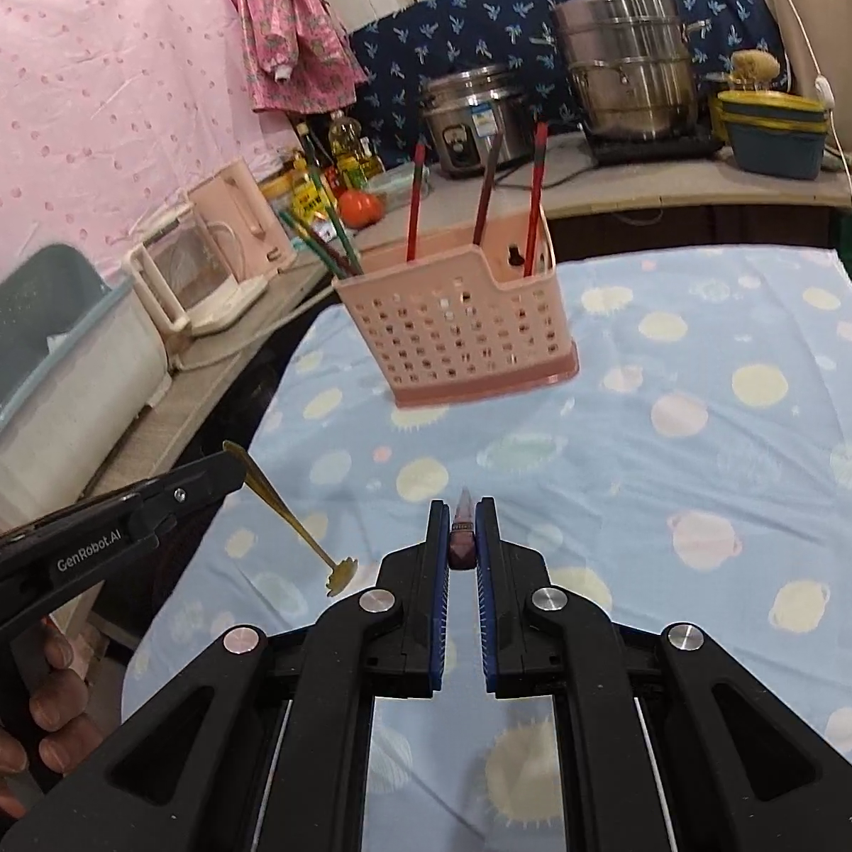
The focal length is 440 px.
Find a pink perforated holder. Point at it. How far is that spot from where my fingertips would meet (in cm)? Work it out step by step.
Where the fingertips would meet: at (467, 528), depth ≈ 12.9 cm
Pink perforated holder: at (451, 325), depth ≈ 36.5 cm
Forward = object depth - fingertip depth = 36.5 - 12.9 = 23.6 cm
Right of the fingertips ≈ -1.2 cm
Down from the fingertips ≈ -10.5 cm
Straight-line distance = sqrt(forward^2 + right^2 + down^2) = sqrt(23.6^2 + (-1.2)^2 + (-10.5)^2) = 25.9 cm
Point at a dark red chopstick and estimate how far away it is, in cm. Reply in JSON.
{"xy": [541, 130], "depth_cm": 31.2}
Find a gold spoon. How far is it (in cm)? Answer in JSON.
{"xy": [340, 572], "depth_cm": 31.2}
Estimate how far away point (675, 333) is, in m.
0.39
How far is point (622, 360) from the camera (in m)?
0.38
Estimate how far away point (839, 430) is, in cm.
24.6
